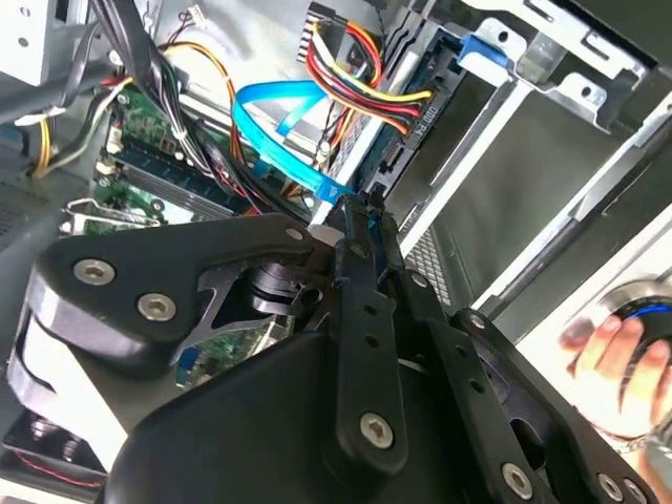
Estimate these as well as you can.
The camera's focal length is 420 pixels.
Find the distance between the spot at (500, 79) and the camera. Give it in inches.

5.4

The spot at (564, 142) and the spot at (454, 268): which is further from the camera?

spot at (454, 268)

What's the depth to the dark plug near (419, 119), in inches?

5.8

